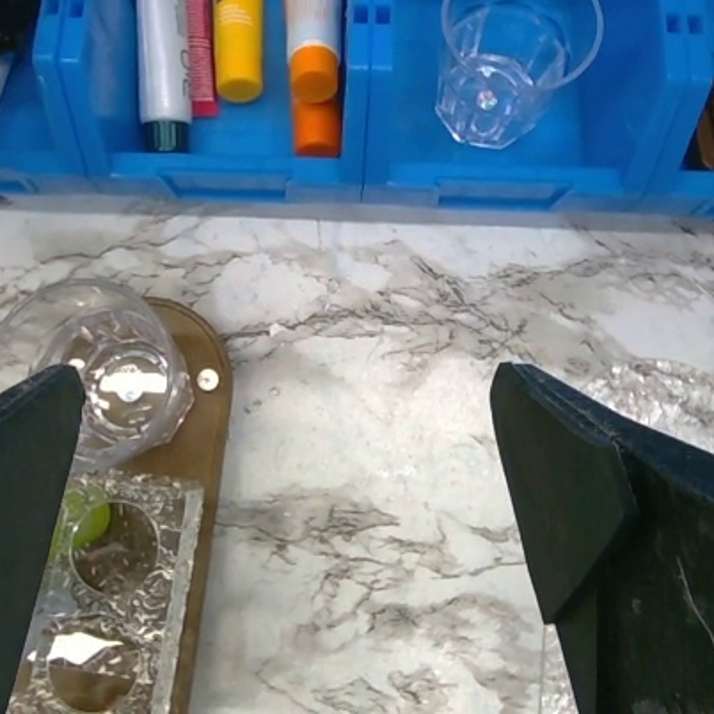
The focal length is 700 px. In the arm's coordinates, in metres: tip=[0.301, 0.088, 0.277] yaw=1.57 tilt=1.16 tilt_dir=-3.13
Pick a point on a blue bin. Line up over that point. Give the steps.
Blue bin: at (240, 162)
Where the gripper would land: (317, 449)
Gap right in the image ≈ -0.038 m
Gap up in the image ≈ 0.151 m
Image right, in the arm's axes = (cos(yaw), sin(yaw)) = (cos(1.57), sin(1.57)) = (0.001, 1.000)
Image up, in the arm's axes = (-sin(yaw), cos(yaw)) = (-1.000, 0.001)
Move = gap right * image right + gap up * image up = -0.038 * (0.001, 1.000) + 0.151 * (-1.000, 0.001) = (-0.151, -0.038) m
New position = tip + move = (0.301, 0.088) + (-0.151, -0.038) = (0.150, 0.050) m
Distance to move = sqrt((-0.151)^2 + (-0.038)^2) = 0.156 m
Lined up already (within 0.02 m)? 0.156 >= 0.02, so no
